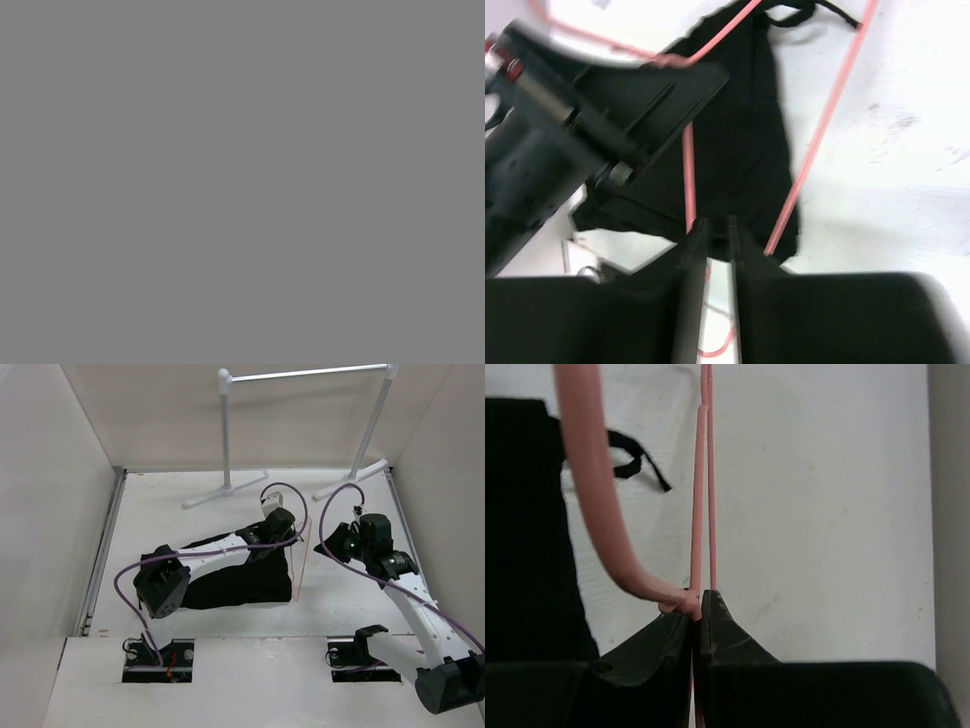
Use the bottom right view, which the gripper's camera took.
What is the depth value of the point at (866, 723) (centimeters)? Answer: 3.1cm
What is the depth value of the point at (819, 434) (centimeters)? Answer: 37.9cm
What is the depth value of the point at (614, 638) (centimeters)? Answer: 26.4cm
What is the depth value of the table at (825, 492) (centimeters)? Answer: 38.6cm
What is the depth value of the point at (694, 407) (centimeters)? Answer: 29.8cm
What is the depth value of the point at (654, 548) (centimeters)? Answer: 28.1cm
